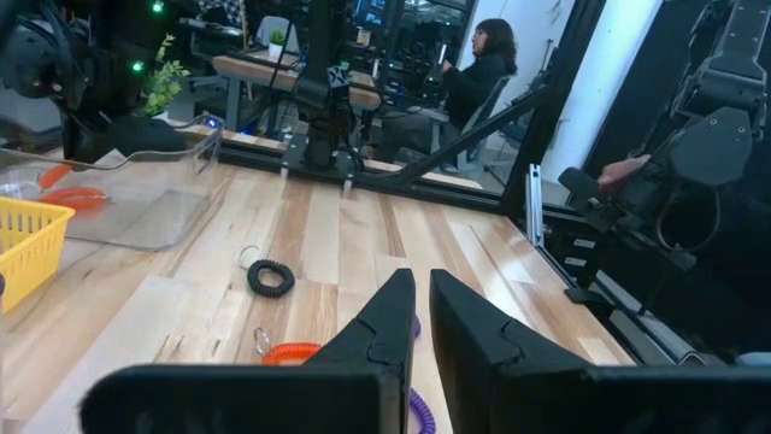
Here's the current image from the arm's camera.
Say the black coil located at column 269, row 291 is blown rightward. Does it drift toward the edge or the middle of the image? the middle
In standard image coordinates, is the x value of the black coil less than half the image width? yes
